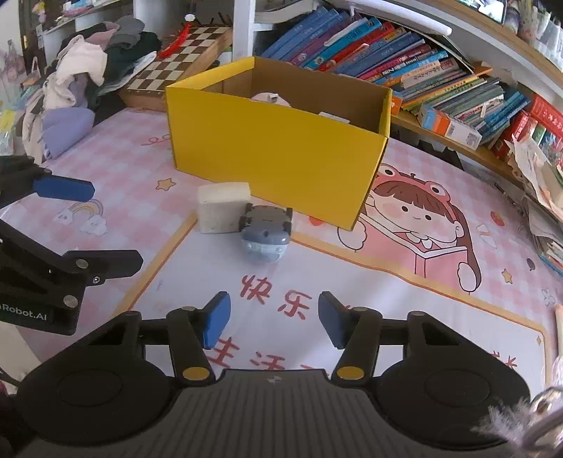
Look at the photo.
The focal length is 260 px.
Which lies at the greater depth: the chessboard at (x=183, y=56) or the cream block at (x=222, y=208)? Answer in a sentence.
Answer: My answer is the chessboard.
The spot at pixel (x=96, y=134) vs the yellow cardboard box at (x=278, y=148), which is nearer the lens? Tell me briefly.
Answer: The yellow cardboard box at (x=278, y=148), it seems.
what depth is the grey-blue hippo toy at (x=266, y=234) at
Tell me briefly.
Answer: Approximately 0.207 m.
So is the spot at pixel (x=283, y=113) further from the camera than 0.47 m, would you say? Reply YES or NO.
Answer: NO.
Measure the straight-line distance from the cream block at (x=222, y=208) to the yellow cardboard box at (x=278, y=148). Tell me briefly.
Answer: Roughly 0.078 m.
